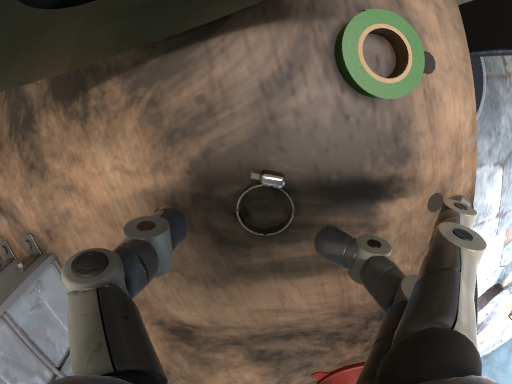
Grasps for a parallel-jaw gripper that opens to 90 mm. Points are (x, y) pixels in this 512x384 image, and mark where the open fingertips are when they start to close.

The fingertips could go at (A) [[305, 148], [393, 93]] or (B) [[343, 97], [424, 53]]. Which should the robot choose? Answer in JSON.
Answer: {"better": "B", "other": "finger_hits_object"}

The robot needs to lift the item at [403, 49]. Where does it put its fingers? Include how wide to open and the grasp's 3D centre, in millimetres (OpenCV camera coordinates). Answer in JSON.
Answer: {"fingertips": [[352, 0], [395, 111]], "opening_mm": 86, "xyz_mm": [84, -95, 147]}

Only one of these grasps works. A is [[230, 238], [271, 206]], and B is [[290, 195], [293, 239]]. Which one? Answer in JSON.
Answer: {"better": "A", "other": "blocked"}

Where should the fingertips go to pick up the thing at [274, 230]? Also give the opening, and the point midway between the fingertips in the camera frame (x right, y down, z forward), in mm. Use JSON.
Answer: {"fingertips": [[232, 222], [301, 212]], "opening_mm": 54, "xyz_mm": [8, 20, 197]}

